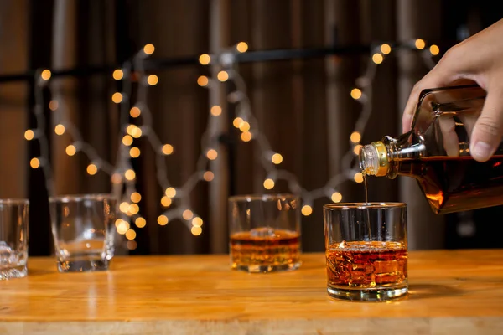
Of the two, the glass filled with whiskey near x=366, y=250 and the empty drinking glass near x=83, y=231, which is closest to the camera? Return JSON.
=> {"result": "glass filled with whiskey"}
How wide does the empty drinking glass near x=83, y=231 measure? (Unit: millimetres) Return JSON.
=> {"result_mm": 92}
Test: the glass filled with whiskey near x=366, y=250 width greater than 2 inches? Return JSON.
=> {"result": true}
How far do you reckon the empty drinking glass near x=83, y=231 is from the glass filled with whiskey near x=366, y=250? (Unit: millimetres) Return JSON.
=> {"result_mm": 380}
